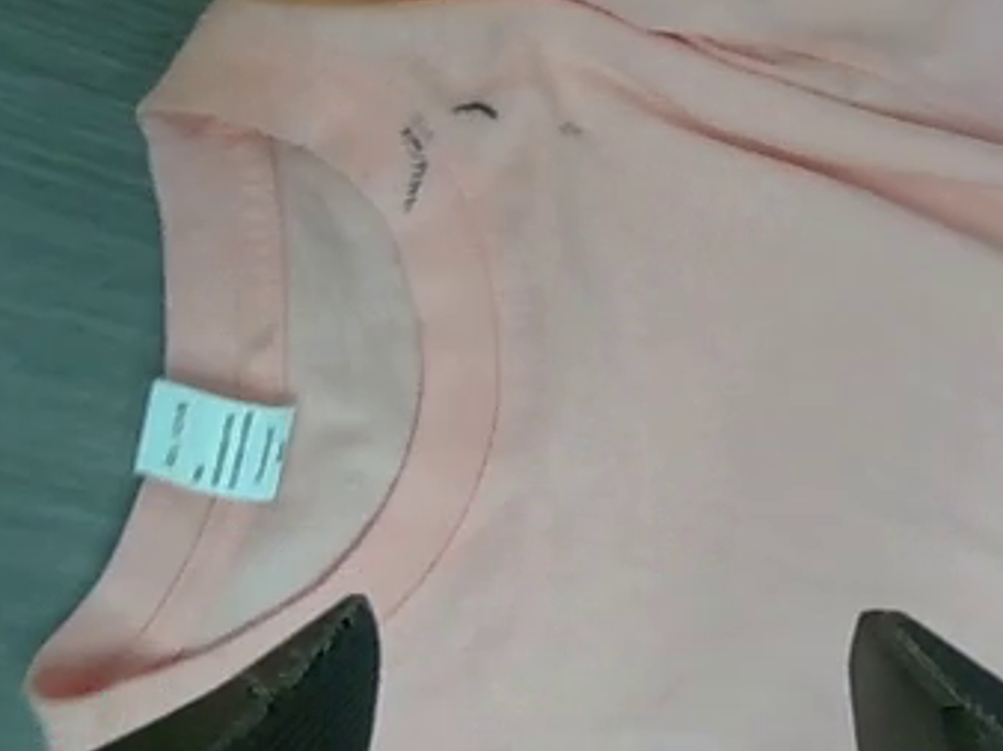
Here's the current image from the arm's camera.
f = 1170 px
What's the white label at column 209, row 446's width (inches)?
1.0

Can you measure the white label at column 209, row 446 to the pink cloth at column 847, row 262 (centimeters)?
18.3

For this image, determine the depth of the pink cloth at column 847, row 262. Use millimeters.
338

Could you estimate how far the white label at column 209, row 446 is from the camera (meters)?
0.294

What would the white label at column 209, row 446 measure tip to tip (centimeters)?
3.5

